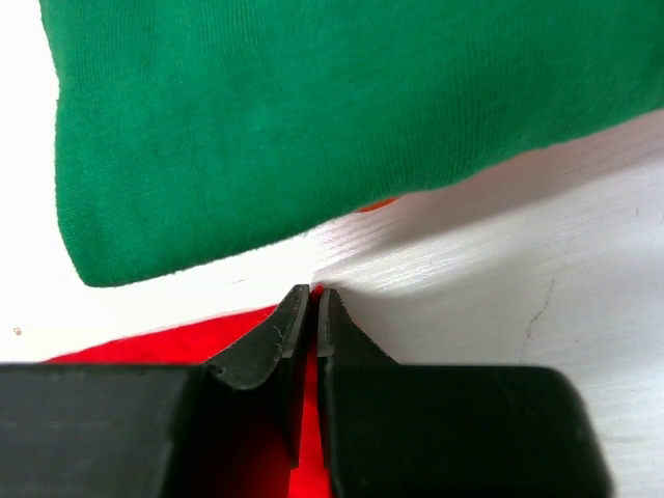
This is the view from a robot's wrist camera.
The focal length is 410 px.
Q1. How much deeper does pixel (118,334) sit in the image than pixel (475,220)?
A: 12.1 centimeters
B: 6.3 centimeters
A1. B

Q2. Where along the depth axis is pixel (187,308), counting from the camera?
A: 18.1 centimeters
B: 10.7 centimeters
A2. A

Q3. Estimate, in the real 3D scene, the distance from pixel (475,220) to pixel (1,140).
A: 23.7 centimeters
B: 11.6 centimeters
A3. A

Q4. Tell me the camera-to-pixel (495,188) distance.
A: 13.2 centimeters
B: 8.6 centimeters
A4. A

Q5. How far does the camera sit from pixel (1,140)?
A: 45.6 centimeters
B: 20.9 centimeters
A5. B

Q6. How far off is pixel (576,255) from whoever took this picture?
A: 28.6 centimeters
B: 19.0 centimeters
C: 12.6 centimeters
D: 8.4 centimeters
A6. C

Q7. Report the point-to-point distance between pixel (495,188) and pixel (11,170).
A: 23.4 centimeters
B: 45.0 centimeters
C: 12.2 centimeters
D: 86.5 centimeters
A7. A

